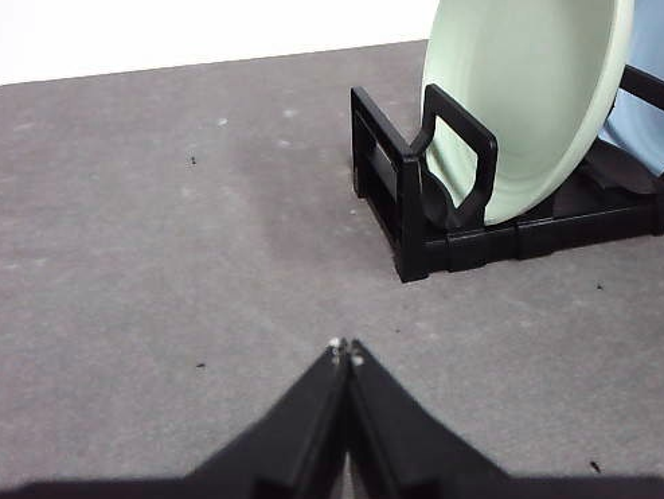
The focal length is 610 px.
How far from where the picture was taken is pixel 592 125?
0.28 metres

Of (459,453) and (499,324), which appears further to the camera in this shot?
(499,324)

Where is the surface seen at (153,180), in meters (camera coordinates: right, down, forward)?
(-0.140, -0.054, 0.482)

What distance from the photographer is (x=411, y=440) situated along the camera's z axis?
88 mm

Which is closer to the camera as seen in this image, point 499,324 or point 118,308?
point 499,324

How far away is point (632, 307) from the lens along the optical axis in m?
0.32

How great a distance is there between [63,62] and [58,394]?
1.766ft

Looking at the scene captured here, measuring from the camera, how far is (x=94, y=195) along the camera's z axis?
46.5 centimetres

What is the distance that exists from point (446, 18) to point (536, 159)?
14.7 centimetres

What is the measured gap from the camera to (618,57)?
27.0 centimetres

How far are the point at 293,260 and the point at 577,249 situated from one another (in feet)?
0.57

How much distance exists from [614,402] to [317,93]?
45.0 cm

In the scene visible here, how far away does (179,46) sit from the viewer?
730 mm

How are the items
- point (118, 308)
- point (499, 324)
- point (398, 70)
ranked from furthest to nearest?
point (398, 70) > point (118, 308) > point (499, 324)

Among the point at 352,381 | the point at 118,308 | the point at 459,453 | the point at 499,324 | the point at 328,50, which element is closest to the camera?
the point at 459,453

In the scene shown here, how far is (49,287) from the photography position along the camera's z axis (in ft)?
1.21

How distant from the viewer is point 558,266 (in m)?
0.36

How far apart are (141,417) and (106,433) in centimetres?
1.6

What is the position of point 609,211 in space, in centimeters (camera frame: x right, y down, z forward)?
(16.9, -2.3, 36.8)

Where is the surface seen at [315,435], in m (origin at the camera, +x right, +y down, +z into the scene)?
(-0.002, 0.027, 0.090)

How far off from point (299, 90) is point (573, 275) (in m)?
0.38

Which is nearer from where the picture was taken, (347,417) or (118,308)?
(347,417)

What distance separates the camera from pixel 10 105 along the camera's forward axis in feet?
2.11
